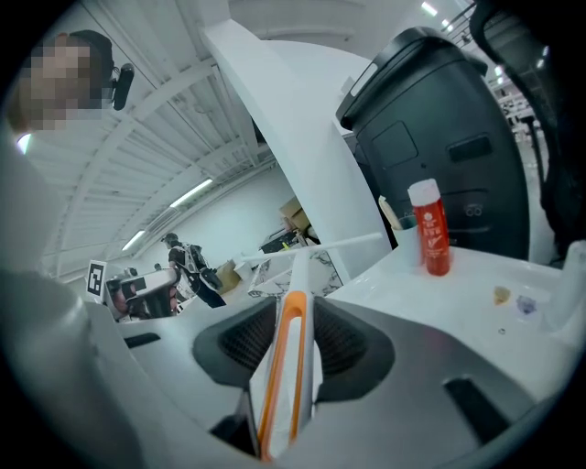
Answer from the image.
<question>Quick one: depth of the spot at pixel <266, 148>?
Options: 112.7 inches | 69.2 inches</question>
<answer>112.7 inches</answer>
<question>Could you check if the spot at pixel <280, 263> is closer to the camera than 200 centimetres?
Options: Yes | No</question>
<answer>Yes</answer>
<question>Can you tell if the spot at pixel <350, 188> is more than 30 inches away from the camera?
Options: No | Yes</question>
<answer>No</answer>
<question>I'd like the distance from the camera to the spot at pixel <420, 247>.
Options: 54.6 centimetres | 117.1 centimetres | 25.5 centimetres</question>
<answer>25.5 centimetres</answer>
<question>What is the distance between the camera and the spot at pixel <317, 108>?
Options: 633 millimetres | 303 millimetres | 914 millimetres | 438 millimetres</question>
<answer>438 millimetres</answer>
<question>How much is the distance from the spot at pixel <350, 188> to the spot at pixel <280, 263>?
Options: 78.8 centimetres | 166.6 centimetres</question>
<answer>78.8 centimetres</answer>
